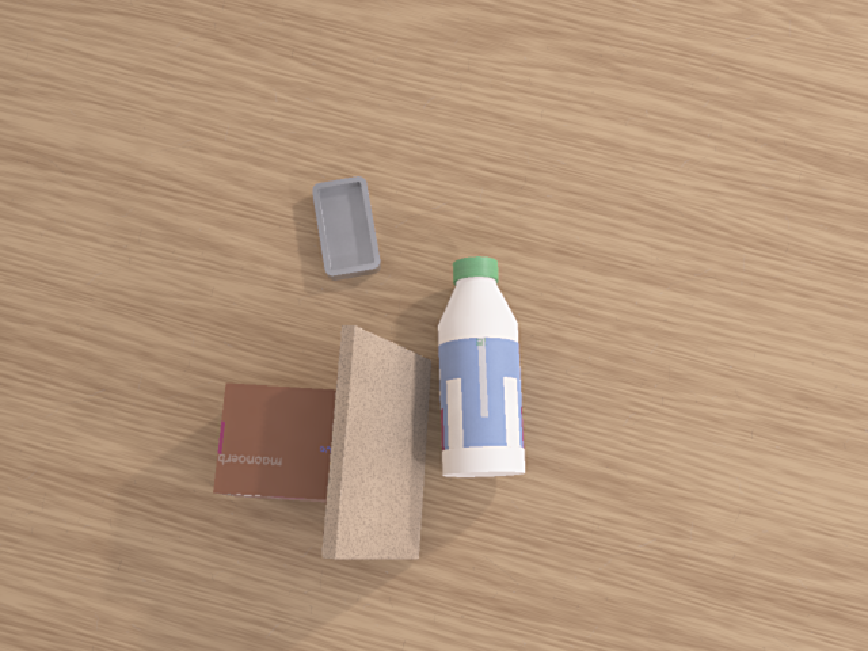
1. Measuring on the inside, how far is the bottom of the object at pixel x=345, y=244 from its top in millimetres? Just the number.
8
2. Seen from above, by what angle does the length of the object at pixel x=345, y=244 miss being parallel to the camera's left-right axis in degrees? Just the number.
80
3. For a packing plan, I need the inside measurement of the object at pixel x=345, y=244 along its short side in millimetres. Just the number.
30
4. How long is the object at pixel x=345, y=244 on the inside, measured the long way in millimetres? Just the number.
60
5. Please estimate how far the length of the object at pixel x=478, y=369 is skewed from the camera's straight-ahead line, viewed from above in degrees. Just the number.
2
